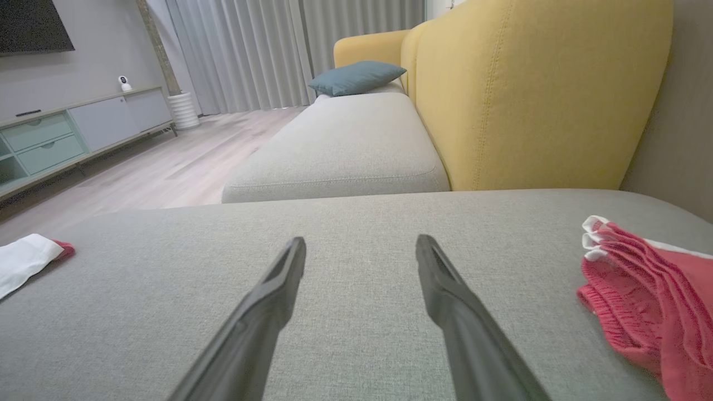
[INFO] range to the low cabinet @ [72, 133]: 1.9 m
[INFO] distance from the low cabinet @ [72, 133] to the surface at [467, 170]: 2.7 m
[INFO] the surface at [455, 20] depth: 0.6 m
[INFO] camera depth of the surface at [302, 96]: 3.6 m
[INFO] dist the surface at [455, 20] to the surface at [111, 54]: 3.3 m
